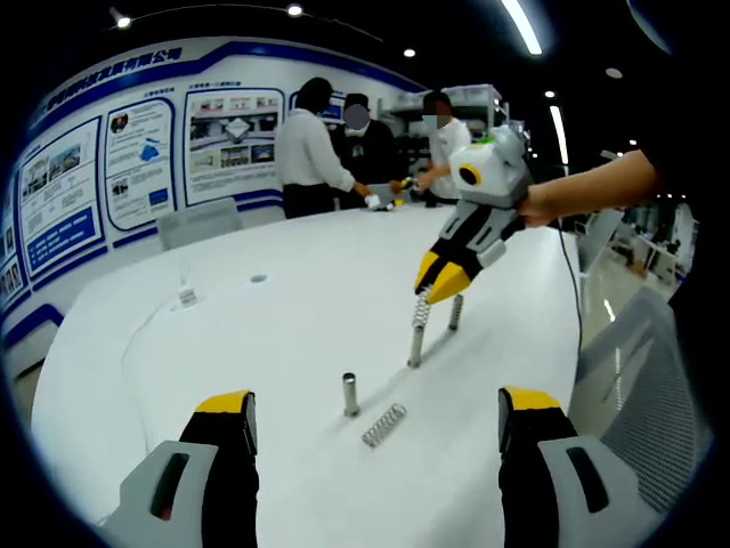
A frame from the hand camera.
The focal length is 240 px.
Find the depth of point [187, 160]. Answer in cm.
~137.2 cm
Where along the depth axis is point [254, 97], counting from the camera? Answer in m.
~1.529 m
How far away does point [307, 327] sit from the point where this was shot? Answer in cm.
~35.7 cm
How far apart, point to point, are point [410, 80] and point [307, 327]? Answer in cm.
~381.2 cm
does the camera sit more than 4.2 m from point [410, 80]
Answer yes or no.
No
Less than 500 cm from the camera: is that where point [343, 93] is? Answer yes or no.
Yes
